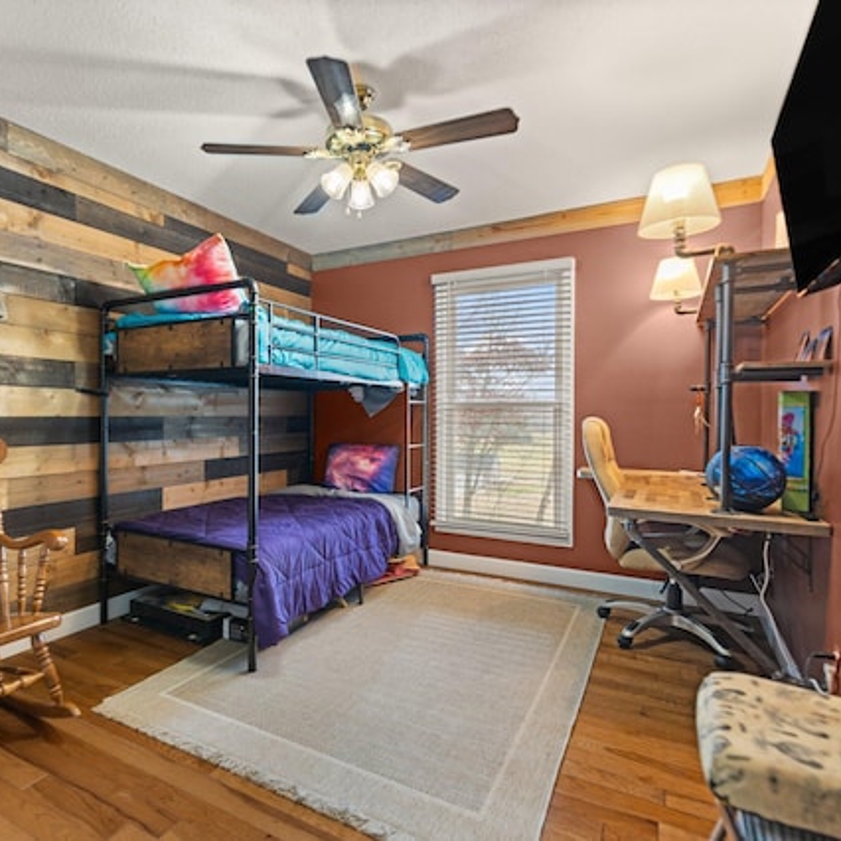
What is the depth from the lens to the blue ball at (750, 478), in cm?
180.2
